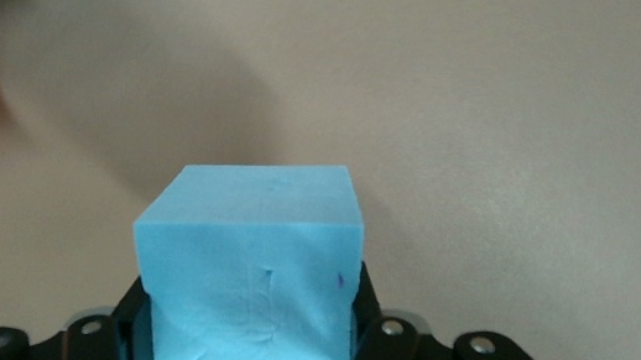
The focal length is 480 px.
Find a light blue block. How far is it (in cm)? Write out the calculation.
Position in the image: (250, 250)
Opposite edges: (145, 288), (357, 288)
Span in the image = 357 - 145 = 212 px
True span: about 5.8 cm
Distance from the camera = focal length * true span / span in the image = 480 * 5.8 / 212 = 13.1 cm
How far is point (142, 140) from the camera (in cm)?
24.3
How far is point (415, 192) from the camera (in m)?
0.244
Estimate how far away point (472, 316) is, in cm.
25.4
